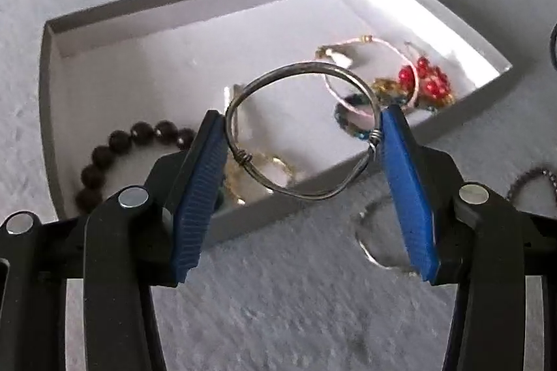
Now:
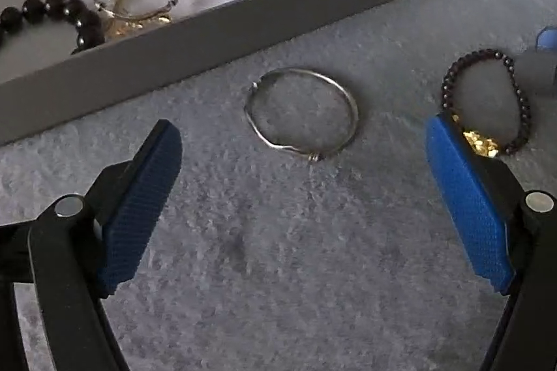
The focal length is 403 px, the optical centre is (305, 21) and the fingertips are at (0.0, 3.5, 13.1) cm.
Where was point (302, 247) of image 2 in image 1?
[406, 340]
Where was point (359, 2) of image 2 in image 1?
[437, 131]
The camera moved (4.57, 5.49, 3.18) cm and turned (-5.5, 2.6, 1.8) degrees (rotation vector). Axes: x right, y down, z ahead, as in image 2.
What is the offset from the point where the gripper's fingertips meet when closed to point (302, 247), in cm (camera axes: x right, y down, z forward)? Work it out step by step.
Match in image 1: (406, 340)
Lens distortion: too large to triangulate
Depth ≈ 12.2 cm
Right of the camera ≈ -0.1 cm
Down from the camera ≈ 7.7 cm
From the fingertips = (right, down, depth) − fingertips = (-0.1, 7.7, 12.2) − (0.0, 3.5, 13.1) = (-0.1, 4.2, -0.9) cm
Between the fingers? no
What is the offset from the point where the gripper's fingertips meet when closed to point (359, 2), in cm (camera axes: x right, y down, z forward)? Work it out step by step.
Match in image 1: (437, 131)
Lens distortion: too large to triangulate
Depth ≈ 21.5 cm
Right of the camera = (x − centre x) × depth / focal length = (359 − 305) × 21.5 / 403 = 2.9 cm
Down from the camera = (y − centre y) × depth / focal length = (2 − 21) × 21.5 / 403 = -1.0 cm
From the fingertips = (right, down, depth) − fingertips = (2.9, -1.0, 21.5) − (0.0, 3.5, 13.1) = (2.9, -4.5, 8.4) cm
Between the fingers? no
